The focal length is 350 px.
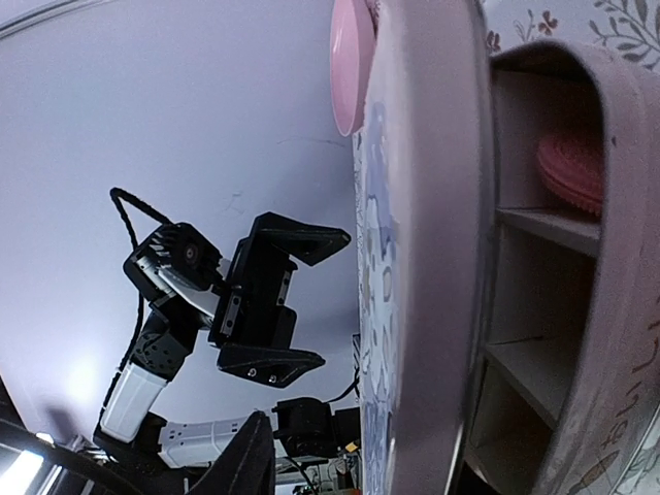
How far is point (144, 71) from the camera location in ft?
1.735

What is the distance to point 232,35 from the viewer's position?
540mm

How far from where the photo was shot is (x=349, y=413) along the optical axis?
18.57 inches

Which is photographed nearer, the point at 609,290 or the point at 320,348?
the point at 609,290

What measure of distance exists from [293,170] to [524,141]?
54.4 centimetres

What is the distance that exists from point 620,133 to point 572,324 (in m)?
0.083

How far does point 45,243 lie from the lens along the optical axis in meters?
0.559

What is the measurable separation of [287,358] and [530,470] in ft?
0.554

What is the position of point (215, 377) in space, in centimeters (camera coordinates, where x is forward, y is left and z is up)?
(67.1, 24.2, -27.6)

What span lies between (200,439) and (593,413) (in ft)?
1.680

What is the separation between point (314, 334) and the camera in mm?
684

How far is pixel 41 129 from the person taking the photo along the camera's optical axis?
51.2 cm

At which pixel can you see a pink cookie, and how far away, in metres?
(572, 170), 0.068 metres

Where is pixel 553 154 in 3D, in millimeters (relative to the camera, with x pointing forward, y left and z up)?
(75, -57, 23)

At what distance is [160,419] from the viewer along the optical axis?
1.508 feet

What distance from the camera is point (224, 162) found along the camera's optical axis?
1.922 ft

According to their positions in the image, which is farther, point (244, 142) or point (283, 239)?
point (244, 142)

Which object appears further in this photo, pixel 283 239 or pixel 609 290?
pixel 283 239
